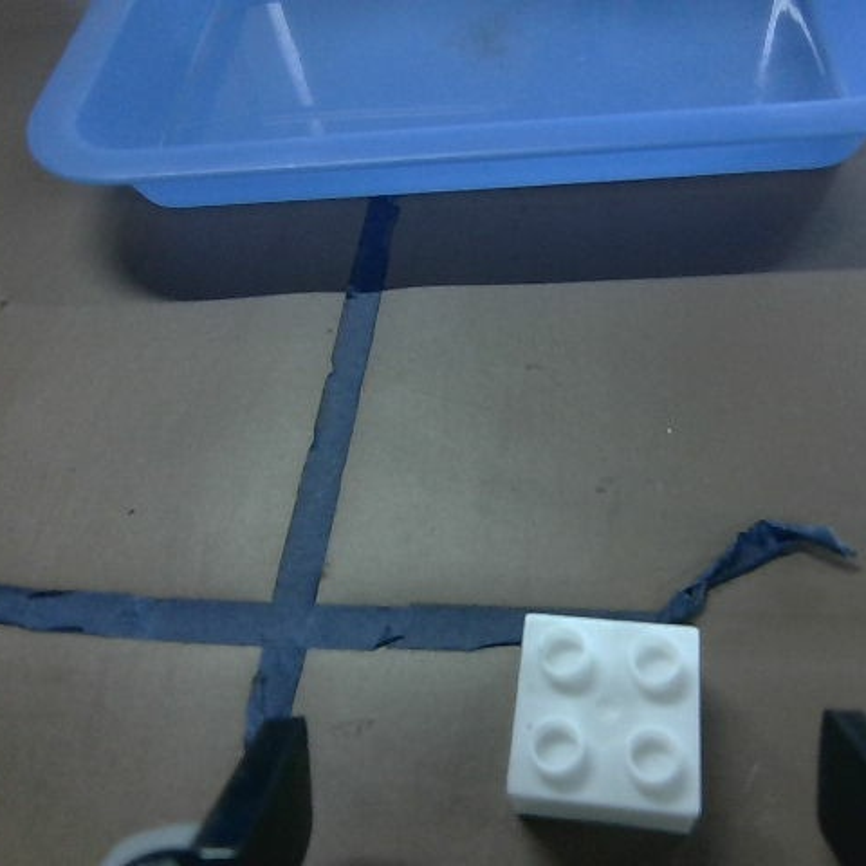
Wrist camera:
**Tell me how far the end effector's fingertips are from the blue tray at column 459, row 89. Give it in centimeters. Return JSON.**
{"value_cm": 21.3}

